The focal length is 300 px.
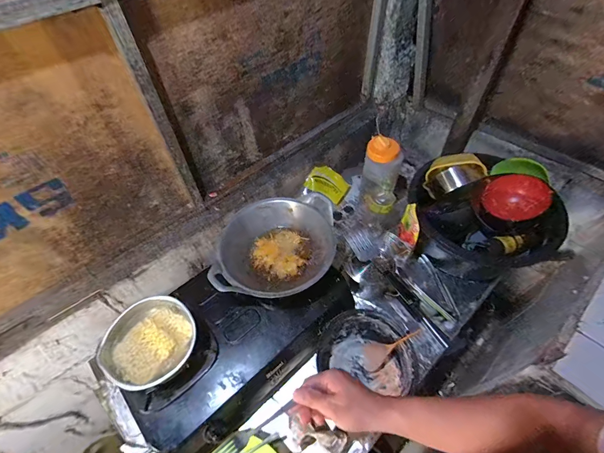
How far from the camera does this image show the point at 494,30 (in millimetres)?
873

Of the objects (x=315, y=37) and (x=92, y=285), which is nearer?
(x=92, y=285)

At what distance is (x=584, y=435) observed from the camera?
1.078 feet

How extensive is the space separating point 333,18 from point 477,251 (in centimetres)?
81.6

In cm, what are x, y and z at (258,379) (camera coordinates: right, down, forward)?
(-10.5, 36.7, 73.1)

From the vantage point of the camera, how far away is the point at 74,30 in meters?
0.561

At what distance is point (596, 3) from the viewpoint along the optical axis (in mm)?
719

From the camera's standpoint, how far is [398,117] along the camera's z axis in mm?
1347

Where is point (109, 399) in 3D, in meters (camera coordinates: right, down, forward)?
(-0.498, 0.446, 0.785)

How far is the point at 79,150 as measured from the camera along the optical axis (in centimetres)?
67.7

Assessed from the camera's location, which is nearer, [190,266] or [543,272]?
[190,266]

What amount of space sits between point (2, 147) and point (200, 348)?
0.582 meters

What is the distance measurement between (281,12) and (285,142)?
0.393m

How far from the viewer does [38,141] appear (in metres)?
0.623

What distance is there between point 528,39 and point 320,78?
2.029 feet

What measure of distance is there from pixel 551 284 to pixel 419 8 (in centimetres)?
117.8

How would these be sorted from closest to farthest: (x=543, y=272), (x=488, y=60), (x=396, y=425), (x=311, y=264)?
1. (x=396, y=425)
2. (x=311, y=264)
3. (x=488, y=60)
4. (x=543, y=272)

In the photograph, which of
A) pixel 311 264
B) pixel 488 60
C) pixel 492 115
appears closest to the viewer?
pixel 311 264

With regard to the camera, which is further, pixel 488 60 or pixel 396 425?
pixel 488 60

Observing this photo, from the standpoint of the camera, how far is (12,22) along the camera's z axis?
491mm

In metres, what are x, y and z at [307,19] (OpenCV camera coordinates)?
(0.016, -0.600, 0.880)

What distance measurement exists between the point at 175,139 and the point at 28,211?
1.175 ft

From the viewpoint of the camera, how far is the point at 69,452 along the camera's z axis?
3.726 ft
